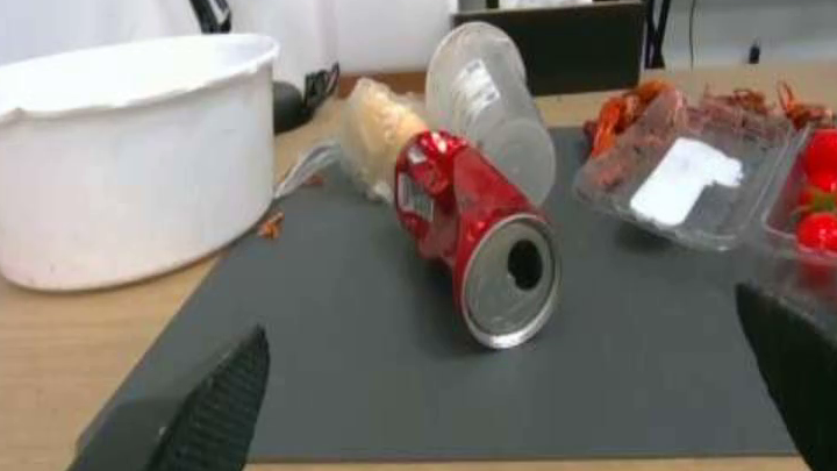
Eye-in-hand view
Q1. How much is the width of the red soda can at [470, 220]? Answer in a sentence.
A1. The red soda can at [470, 220] has a width of 5.3 centimetres.

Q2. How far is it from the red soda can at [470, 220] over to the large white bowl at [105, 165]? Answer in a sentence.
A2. The segment joining the red soda can at [470, 220] and the large white bowl at [105, 165] has a length of 21.7 centimetres.

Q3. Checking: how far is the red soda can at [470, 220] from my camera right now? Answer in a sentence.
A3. In camera coordinates, the red soda can at [470, 220] has a depth of 26.2 centimetres.

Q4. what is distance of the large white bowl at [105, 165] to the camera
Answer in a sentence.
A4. The depth of the large white bowl at [105, 165] is 32.2 centimetres.

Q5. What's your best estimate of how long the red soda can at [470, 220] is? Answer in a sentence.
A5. In real life, the red soda can at [470, 220] is about 13.4 centimetres long.

